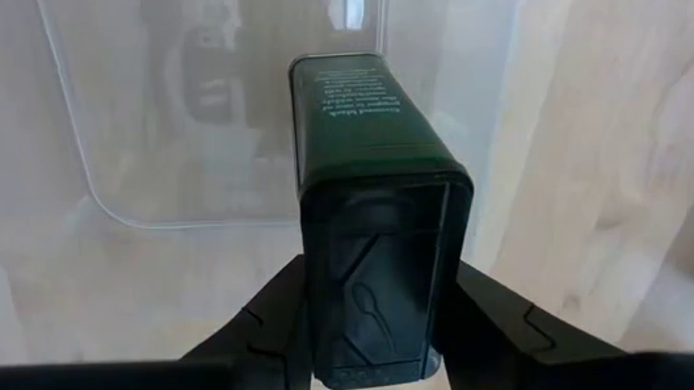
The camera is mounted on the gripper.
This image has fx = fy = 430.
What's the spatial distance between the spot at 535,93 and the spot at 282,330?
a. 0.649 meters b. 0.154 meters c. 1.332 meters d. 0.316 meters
b. 0.154 meters
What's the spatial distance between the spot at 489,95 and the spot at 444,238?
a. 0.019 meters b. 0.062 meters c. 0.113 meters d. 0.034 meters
c. 0.113 meters
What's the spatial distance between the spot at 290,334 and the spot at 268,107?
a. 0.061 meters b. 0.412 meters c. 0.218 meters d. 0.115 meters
d. 0.115 meters
